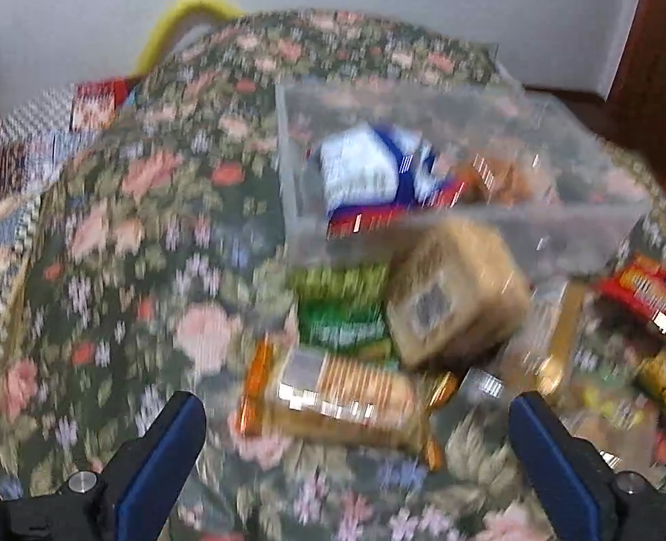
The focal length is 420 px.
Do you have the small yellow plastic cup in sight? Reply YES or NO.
NO
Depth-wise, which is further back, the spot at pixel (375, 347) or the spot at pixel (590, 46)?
The spot at pixel (590, 46)
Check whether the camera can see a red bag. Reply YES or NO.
YES
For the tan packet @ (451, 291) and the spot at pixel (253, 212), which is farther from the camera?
The spot at pixel (253, 212)
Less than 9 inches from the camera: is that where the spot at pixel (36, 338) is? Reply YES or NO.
NO
